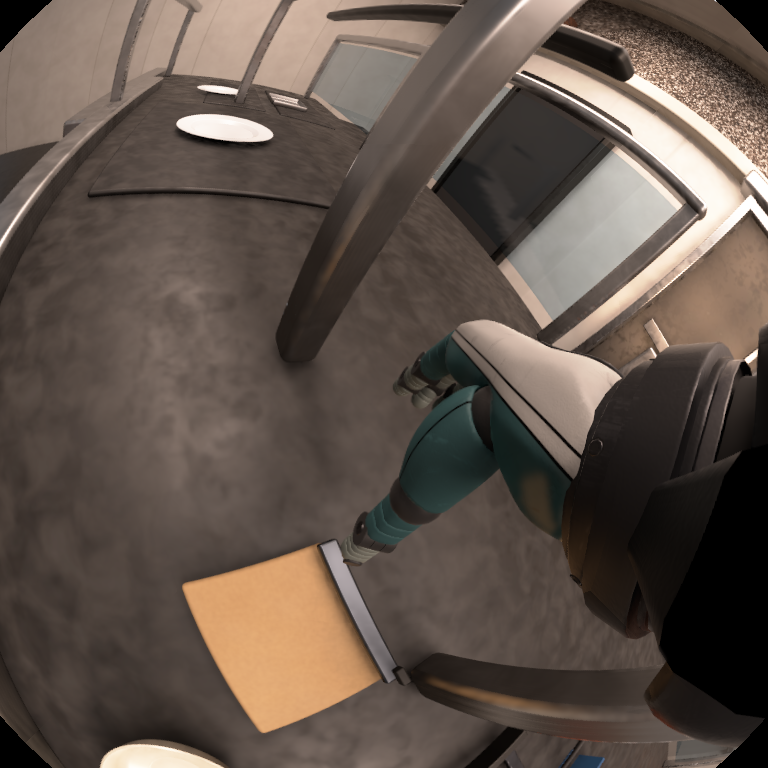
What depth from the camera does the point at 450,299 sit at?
2.180ft

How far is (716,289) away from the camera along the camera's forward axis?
3.080 ft

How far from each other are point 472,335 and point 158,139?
0.93 meters

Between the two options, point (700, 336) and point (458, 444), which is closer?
point (458, 444)

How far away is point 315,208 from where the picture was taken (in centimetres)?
59.8

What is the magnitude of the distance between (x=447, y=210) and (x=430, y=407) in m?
1.01

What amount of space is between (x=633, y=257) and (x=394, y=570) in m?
0.87

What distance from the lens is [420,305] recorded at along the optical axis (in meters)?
0.58

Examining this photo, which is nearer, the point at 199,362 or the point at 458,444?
the point at 458,444

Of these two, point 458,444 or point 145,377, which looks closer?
point 458,444

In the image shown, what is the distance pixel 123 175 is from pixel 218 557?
2.264ft

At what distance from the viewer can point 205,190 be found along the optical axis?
0.44 meters

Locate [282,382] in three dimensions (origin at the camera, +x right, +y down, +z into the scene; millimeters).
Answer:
(-120, -2, 349)

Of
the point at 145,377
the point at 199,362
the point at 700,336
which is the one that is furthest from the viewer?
the point at 700,336

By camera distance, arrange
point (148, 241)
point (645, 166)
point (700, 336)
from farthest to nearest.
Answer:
point (700, 336)
point (645, 166)
point (148, 241)

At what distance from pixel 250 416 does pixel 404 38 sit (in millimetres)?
4511

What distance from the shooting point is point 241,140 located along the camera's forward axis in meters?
0.57

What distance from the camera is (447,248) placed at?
32.97 inches

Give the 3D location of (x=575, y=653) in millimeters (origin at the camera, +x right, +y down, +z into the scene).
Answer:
(353, 497, 325)

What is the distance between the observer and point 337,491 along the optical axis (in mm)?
315

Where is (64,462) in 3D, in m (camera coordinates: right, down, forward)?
(-0.306, 0.075, 0.170)

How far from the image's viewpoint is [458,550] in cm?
34.6

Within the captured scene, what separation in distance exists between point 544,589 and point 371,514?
0.46 meters
